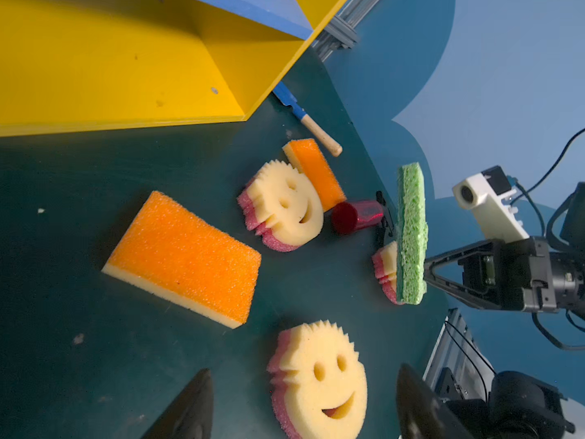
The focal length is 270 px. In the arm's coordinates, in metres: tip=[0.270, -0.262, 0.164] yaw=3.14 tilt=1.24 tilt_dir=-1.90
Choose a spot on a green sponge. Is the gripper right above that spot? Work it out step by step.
Green sponge: at (413, 228)
Going straight down, the gripper lands at: (144, 413)
Error right in the image ≈ 0.132 m
Error up in the image ≈ 0.121 m
Image right, in the arm's axes = (cos(yaw), sin(yaw)) = (cos(3.14), sin(3.14)) = (-1.000, 0.002)
Image up, in the arm's axes = (-sin(yaw), cos(yaw)) = (-0.002, -1.000)
Move = error right * image right + error up * image up = 0.132 * (-1.000, 0.002) + 0.121 * (-0.002, -1.000) = (-0.132, -0.121) m
New position = tip + move = (0.270, -0.262) + (-0.132, -0.121) = (0.138, -0.383) m
Distance to move = sqrt((-0.132)^2 + (-0.121)^2) = 0.179 m
Lined up (within 0.02 m)? 0.179 >= 0.02, so no
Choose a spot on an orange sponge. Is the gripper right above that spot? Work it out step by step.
Orange sponge: at (173, 255)
Going straight down, the gripper lands at: (144, 413)
Error right in the image ≈ -0.016 m (measured in the arm's xy plane; from this camera angle, the point appears right of the landing spot)
Error up in the image ≈ 0.097 m
Image right, in the arm's axes = (cos(yaw), sin(yaw)) = (cos(3.14), sin(3.14)) = (-1.000, 0.002)
Image up, in the arm's axes = (-sin(yaw), cos(yaw)) = (-0.002, -1.000)
Move = error right * image right + error up * image up = -0.016 * (-1.000, 0.002) + 0.097 * (-0.002, -1.000) = (0.016, -0.097) m
New position = tip + move = (0.270, -0.262) + (0.016, -0.097) = (0.286, -0.359) m
Distance to move = sqrt(0.016^2 + (-0.097)^2) = 0.098 m
Lined up (within 0.02 m)? 0.098 >= 0.02, so no
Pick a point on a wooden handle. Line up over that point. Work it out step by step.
Wooden handle: at (312, 125)
Going straight down, the gripper lands at: (144, 413)
Error right in the image ≈ 0.145 m
Error up in the image ≈ 0.402 m
Image right, in the arm's axes = (cos(yaw), sin(yaw)) = (cos(3.14), sin(3.14)) = (-1.000, 0.002)
Image up, in the arm's axes = (-sin(yaw), cos(yaw)) = (-0.002, -1.000)
Move = error right * image right + error up * image up = 0.145 * (-1.000, 0.002) + 0.402 * (-0.002, -1.000) = (-0.146, -0.402) m
New position = tip + move = (0.270, -0.262) + (-0.146, -0.402) = (0.124, -0.664) m
Distance to move = sqrt((-0.146)^2 + (-0.402)^2) = 0.428 m
Already lined up (within 0.02 m)? 0.428 >= 0.02, so no
